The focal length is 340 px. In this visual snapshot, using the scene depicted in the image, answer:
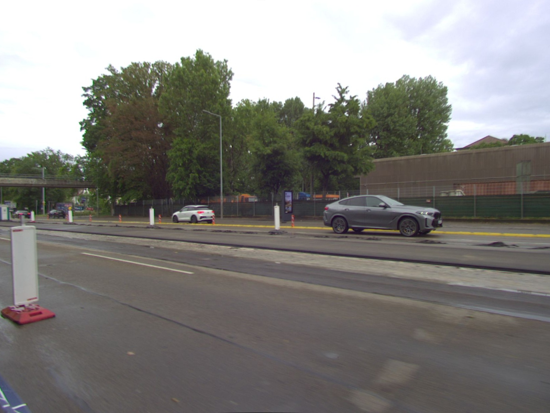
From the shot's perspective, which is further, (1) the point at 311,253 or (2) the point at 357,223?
(2) the point at 357,223

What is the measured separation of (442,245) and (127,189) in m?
46.7

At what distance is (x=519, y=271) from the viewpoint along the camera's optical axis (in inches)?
274

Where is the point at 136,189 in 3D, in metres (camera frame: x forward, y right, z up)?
(50.95, -20.78, 2.57)

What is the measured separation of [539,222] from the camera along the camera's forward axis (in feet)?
68.4

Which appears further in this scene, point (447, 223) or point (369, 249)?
point (447, 223)

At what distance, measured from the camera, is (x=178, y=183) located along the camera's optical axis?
3763cm

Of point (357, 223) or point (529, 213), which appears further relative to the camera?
point (529, 213)

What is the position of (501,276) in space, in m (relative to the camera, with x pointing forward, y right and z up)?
(6.71, 4.33, -1.31)

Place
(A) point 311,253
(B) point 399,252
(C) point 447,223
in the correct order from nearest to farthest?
(B) point 399,252
(A) point 311,253
(C) point 447,223

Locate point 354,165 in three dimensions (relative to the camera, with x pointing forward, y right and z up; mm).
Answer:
(29303, 6750, 3348)

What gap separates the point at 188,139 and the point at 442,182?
31624 mm

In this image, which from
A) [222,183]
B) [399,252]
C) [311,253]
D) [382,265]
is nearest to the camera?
[382,265]

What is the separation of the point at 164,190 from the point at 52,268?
46.5 meters

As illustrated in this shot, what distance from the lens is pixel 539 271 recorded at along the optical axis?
22.4ft

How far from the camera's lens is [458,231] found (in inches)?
687

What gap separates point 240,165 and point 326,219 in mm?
33145

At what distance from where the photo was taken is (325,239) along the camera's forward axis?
13283 millimetres

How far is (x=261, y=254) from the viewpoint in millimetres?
10317

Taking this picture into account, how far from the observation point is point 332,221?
15444mm

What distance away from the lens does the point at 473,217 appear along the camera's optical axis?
23253 mm

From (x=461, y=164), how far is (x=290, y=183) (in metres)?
22.0

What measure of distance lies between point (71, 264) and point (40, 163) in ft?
275
